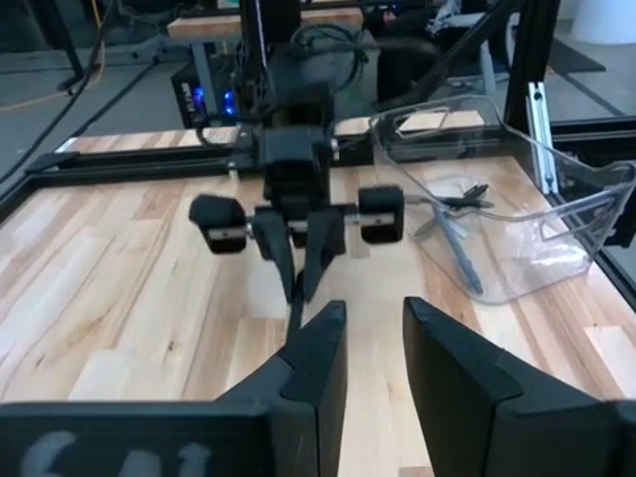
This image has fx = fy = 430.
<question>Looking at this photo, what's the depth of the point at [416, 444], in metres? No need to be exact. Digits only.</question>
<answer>0.30</answer>
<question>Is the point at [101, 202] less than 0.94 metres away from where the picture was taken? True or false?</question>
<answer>true</answer>
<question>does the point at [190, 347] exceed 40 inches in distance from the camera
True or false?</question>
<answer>false</answer>
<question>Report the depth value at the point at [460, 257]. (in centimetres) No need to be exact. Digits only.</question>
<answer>44</answer>
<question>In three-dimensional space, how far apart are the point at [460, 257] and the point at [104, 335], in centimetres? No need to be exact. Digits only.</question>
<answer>36</answer>
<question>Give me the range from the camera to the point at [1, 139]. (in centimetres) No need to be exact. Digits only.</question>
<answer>330</answer>
